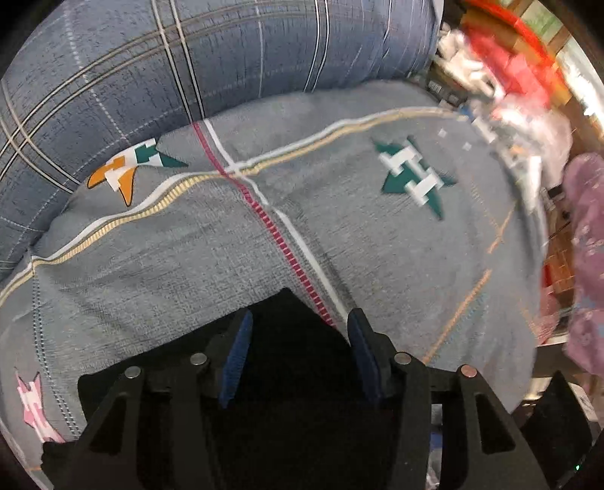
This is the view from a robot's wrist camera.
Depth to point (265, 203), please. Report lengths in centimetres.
15 cm

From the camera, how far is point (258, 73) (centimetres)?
18 cm

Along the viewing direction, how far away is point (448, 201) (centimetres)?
20 cm

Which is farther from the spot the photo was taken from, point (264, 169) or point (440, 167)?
point (440, 167)

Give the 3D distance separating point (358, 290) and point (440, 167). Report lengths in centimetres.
18 cm

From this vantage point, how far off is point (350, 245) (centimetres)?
16 cm

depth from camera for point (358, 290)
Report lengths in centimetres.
15 cm

